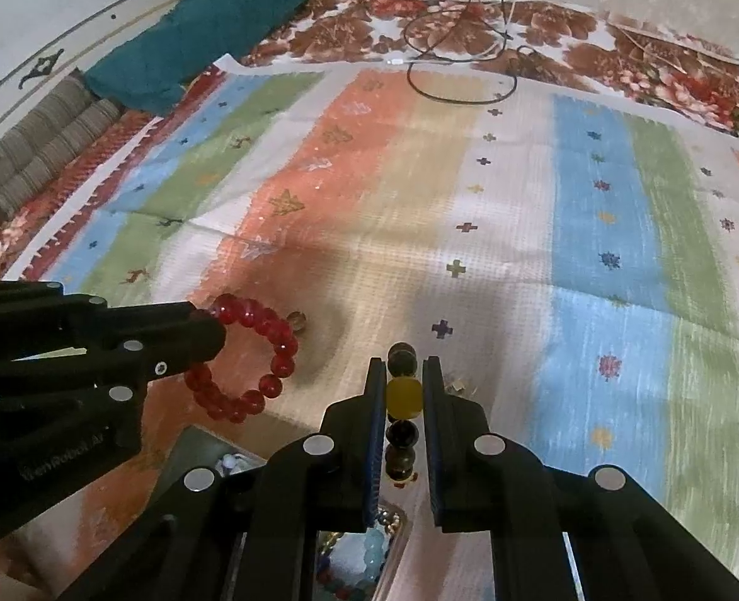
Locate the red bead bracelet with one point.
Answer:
(248,356)

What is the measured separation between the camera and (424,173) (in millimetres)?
398

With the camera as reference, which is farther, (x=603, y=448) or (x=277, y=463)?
(x=603, y=448)

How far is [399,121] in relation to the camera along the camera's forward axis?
0.463 m

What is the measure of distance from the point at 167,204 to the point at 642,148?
626 mm

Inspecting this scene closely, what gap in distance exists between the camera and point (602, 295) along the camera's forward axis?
0.279 m

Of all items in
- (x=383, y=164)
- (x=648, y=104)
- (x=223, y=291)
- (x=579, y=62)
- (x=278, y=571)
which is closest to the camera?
(x=278, y=571)

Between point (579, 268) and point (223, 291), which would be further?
point (223, 291)

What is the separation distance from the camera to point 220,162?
0.465 meters

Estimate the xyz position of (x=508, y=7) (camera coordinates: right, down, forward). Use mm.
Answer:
(285, -635, 622)

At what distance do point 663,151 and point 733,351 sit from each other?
1.027 feet

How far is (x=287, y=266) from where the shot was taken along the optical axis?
1.140 ft

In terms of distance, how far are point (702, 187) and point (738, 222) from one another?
0.230 ft

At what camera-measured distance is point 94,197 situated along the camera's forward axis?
0.481 metres

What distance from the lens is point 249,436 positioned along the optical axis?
0.858 feet

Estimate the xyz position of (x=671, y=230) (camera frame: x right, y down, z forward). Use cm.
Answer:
(31.9, -7.1, 31.4)

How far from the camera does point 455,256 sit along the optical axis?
1.064 ft

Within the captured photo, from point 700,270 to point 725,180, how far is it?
226mm
